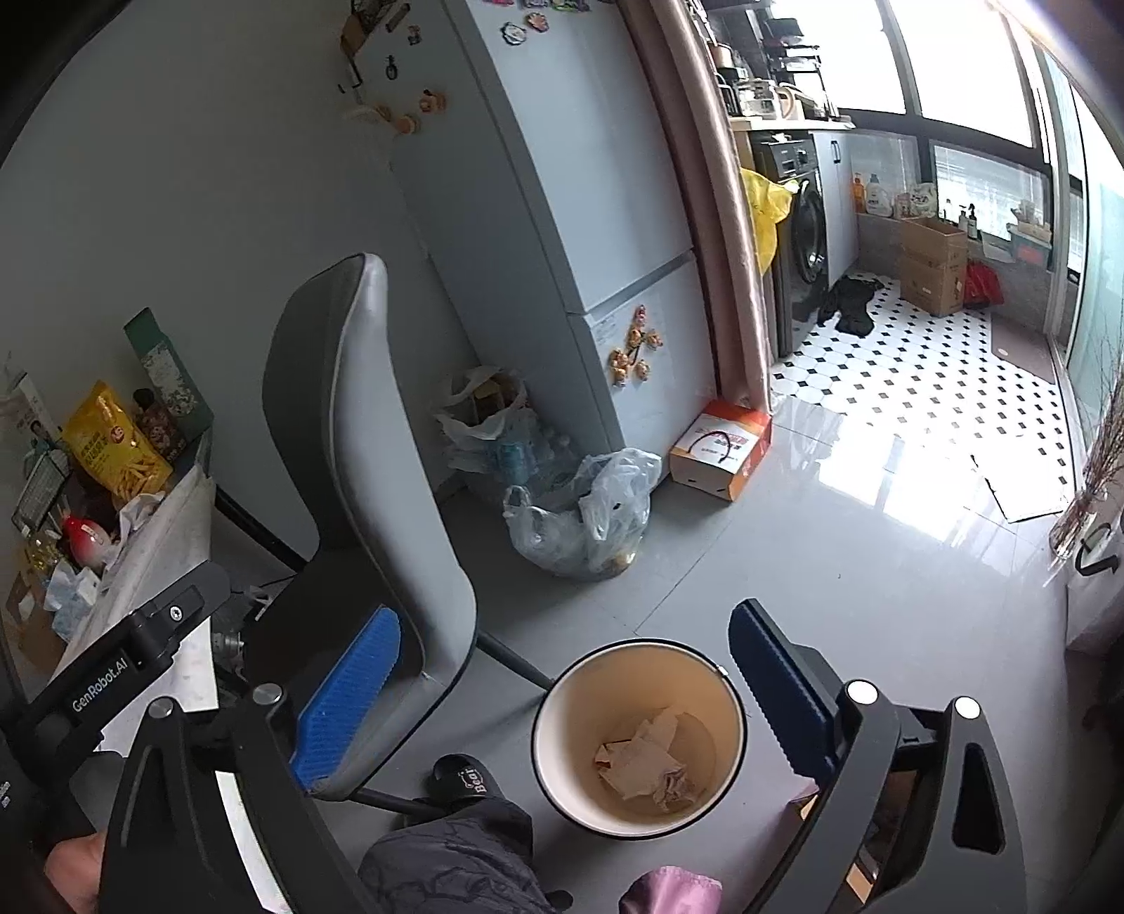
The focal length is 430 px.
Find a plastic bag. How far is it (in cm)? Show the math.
Location: (587, 528)
Opposite edges: (511, 535), (649, 505)
Span in pixels = √((649 - 511)² + (535 - 505)²) = 141 px
Actual span ≈ 33.0 cm
Distance = focal length · actual span / span in pixels = 430 · 33.0 / 141 = 100.6 cm
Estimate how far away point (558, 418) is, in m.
1.149
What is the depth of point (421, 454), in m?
1.296
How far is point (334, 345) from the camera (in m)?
0.348
